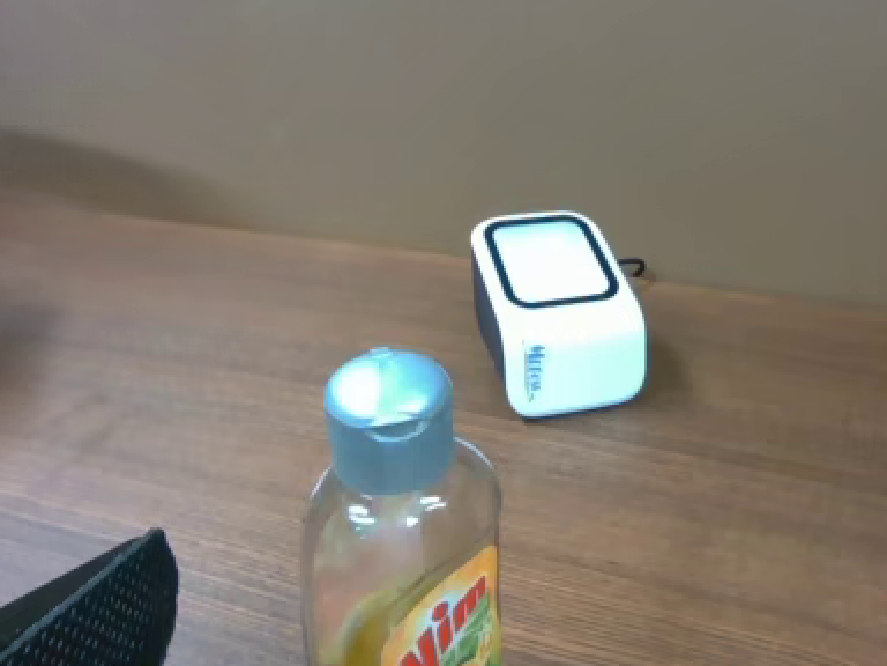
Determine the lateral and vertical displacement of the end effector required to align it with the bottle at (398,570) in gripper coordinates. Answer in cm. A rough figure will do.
3 cm to the left / 7 cm down.
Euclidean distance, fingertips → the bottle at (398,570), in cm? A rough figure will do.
10 cm.
